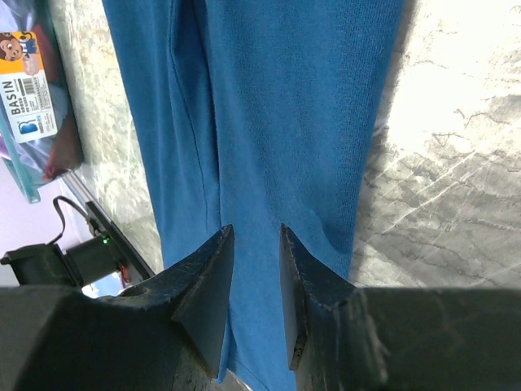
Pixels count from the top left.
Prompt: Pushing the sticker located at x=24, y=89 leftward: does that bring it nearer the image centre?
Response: No.

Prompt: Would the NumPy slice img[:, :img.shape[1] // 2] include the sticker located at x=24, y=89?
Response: Yes.

